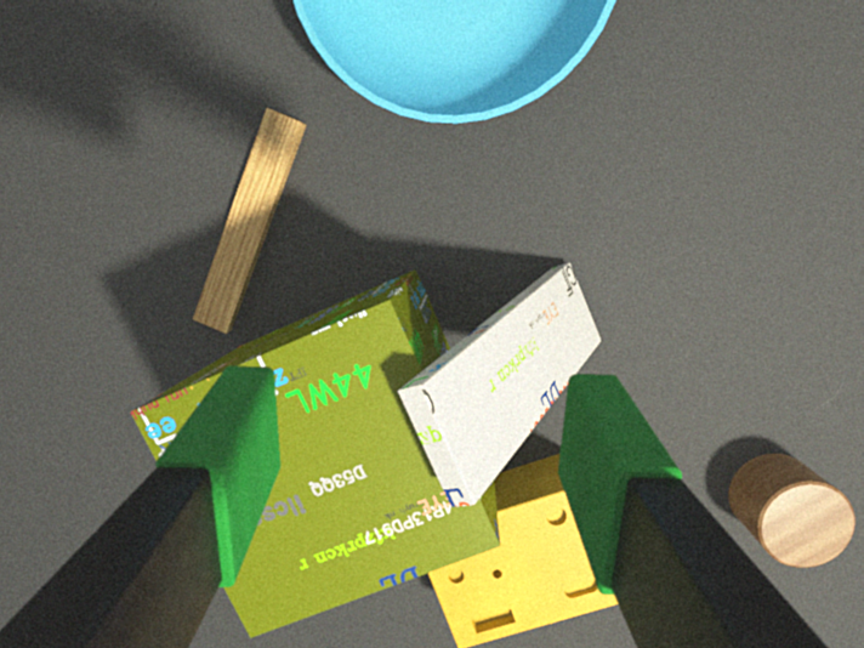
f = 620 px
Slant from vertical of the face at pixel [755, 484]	0 deg
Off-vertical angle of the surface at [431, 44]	88 deg
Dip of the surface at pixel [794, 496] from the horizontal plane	0 deg
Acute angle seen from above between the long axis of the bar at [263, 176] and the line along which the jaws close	68 deg
